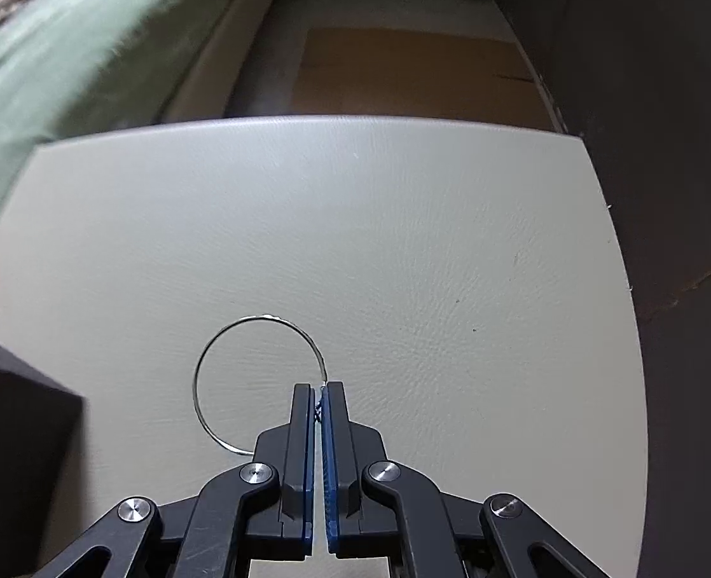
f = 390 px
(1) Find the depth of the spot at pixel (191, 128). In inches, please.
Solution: The distance between the lens and the spot at pixel (191, 128) is 9.7 in.
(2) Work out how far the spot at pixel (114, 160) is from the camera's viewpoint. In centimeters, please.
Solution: From where the picture was taken, the spot at pixel (114, 160) is about 23.8 cm away.
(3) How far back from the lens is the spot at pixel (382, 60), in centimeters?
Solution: The camera is separated from the spot at pixel (382, 60) by 98.1 cm.
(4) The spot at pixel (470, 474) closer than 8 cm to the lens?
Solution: No
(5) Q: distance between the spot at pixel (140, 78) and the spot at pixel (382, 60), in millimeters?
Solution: Taking depth into account, the spot at pixel (140, 78) and the spot at pixel (382, 60) are 763 mm apart.
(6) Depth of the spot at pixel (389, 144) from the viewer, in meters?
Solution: From the viewpoint of this photo, the spot at pixel (389, 144) is 0.232 m away.
